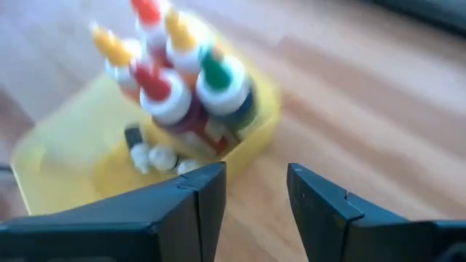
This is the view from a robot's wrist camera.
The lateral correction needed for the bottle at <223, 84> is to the left.
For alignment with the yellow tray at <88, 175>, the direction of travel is left.
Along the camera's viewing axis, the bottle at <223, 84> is 145 mm out.
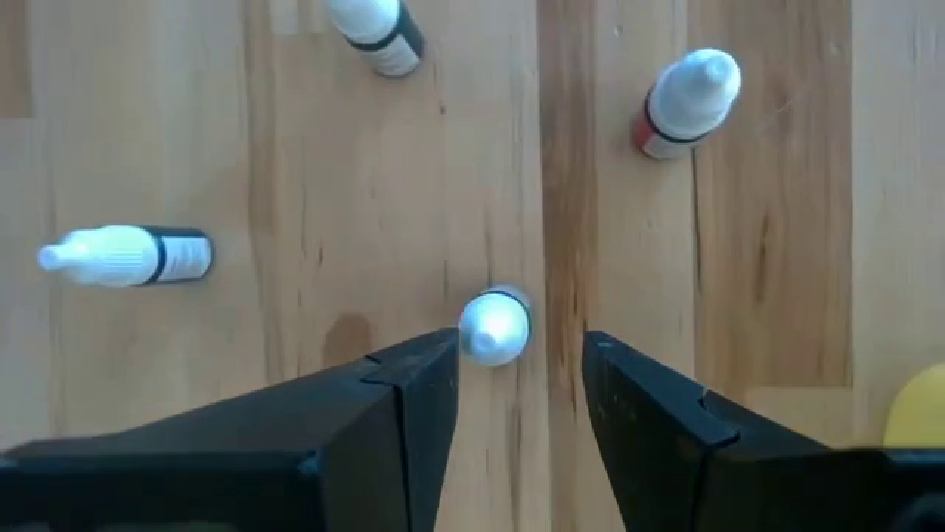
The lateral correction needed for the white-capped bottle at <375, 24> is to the left.
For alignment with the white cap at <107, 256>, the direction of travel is left.
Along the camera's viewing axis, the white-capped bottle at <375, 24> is 125 mm out.
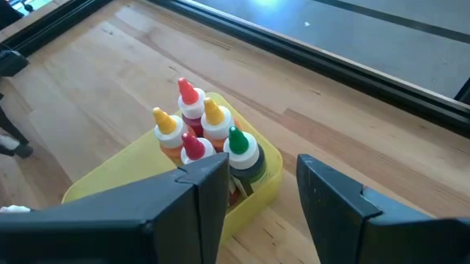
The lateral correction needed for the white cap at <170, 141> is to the left.
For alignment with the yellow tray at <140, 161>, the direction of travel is left.
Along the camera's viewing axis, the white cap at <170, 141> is 230 mm out.
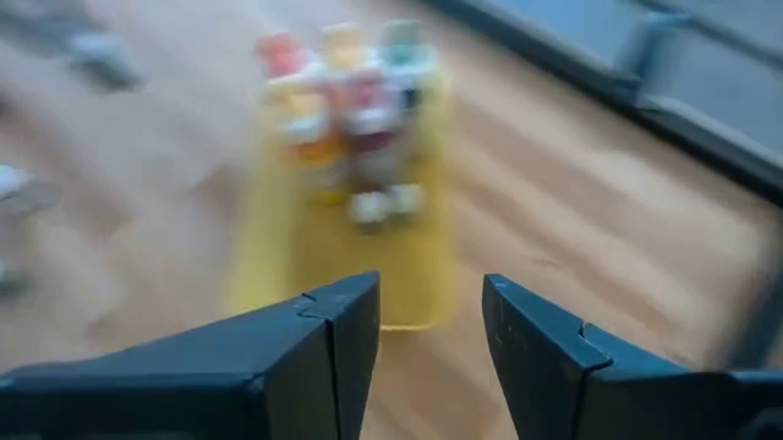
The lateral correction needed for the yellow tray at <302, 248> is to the left.
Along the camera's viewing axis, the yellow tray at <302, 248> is 307 mm out.
